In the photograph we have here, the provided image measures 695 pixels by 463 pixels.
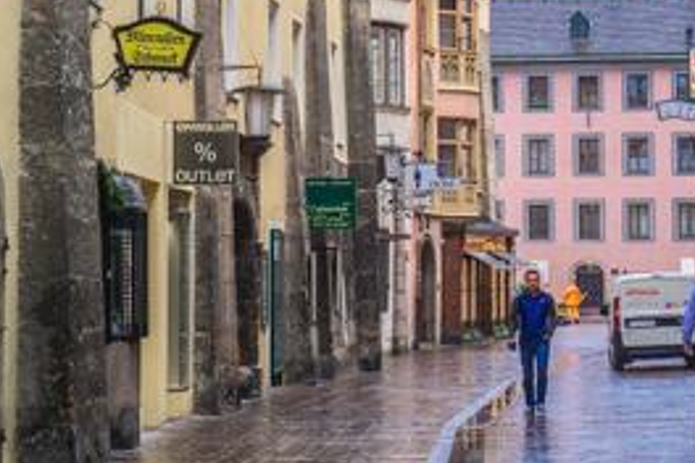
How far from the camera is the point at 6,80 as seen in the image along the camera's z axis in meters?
17.3

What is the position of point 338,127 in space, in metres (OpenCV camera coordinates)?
(-0.18, -2.00, 41.88)

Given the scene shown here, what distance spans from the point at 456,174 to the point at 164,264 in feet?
138

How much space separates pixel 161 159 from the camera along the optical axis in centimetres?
2395

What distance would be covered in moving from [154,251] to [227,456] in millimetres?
4394

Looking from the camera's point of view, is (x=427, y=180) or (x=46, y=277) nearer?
(x=46, y=277)

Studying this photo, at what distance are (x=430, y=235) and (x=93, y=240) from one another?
44.9 metres

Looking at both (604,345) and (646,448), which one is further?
(604,345)

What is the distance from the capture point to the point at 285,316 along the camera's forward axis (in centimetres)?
3390

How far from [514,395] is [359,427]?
8242 mm

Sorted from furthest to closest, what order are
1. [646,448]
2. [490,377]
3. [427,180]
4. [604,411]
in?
[427,180], [490,377], [604,411], [646,448]

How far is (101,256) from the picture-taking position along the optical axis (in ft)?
63.0

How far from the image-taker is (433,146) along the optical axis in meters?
61.1

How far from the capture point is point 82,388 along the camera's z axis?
1787 cm

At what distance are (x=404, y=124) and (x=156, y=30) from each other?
33.1m

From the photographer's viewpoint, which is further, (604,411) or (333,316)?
(333,316)

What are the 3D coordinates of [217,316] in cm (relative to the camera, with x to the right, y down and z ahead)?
(-159, 104, 2687)

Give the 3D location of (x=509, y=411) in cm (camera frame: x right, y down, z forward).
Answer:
(205, 228, 2748)

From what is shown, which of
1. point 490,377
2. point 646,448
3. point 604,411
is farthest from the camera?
point 490,377

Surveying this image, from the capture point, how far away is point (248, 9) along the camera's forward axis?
30.8 m

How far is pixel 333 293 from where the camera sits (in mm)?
38922

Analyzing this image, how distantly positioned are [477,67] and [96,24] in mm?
45198

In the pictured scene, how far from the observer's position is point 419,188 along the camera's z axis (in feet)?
165
